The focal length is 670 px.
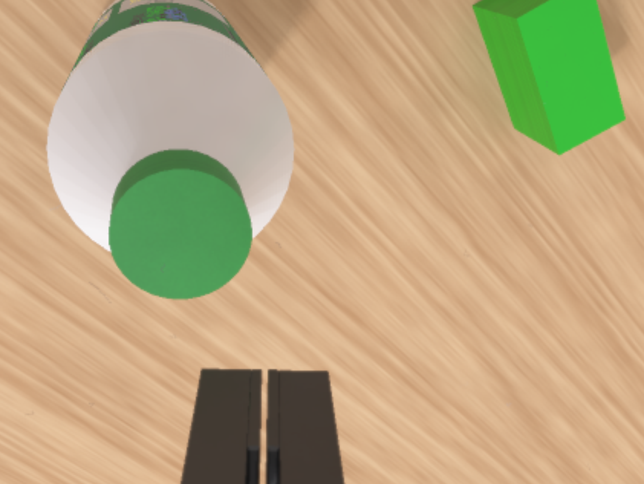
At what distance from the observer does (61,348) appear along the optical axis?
33.0 centimetres

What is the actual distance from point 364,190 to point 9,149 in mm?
164

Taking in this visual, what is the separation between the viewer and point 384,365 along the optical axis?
381 mm

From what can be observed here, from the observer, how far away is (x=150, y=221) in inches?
5.32

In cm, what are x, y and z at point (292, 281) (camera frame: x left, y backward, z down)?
(1.5, -34.4, 2.0)

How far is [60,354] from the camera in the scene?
0.33 metres

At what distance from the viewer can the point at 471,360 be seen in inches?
15.48

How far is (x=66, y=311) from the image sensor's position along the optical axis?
32.2 centimetres

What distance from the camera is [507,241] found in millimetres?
362

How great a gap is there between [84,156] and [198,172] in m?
0.04

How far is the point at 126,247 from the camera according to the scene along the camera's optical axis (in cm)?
13.6

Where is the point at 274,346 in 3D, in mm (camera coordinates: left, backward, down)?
(26, -359, 57)

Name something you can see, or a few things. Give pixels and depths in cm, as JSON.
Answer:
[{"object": "bottle", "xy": [176, 109], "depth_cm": 15.5}, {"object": "block", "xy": [551, 58], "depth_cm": 27.9}]

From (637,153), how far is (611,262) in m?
0.06

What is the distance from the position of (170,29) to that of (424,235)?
20.7cm

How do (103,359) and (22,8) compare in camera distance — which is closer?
(22,8)
